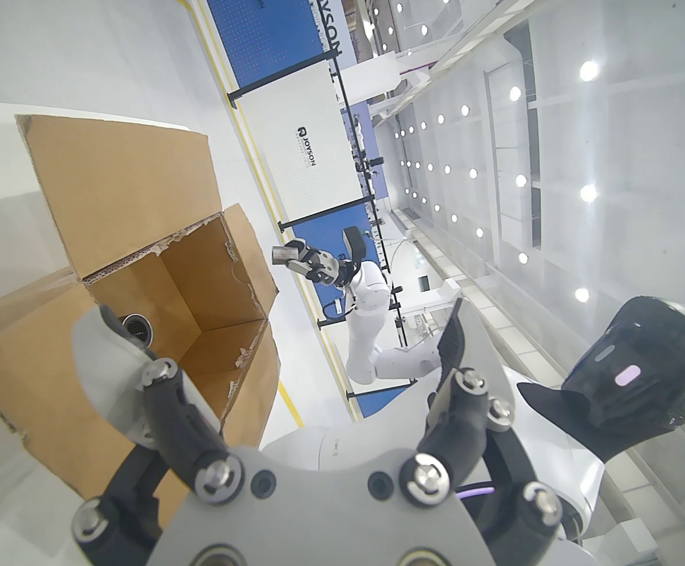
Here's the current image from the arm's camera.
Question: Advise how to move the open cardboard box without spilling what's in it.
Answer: Support it from underneath and keep it level, rather than pulling on its loose flaps.

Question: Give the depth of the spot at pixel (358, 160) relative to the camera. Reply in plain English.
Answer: About 296 centimeters.

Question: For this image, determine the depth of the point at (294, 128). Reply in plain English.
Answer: Close to 277 centimeters.

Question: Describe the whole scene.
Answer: A wrist camera looks past its gripper's grey and black fingers in a bright indoor hall, with the view turned on its side. An open cardboard box with a round, dark-rimmed object inside is on the left, and a white robot with a black head and another arm is in view. Behind them are blue and white barrier panels, yellow floor lines and a ceiling dotted with round lights.

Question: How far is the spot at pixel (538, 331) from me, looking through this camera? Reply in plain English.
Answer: Roughly 573 centimeters.

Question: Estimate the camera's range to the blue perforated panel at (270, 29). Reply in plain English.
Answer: That's 239 centimeters.

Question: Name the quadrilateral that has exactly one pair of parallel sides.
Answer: A trapezoid (trapezium in British English)

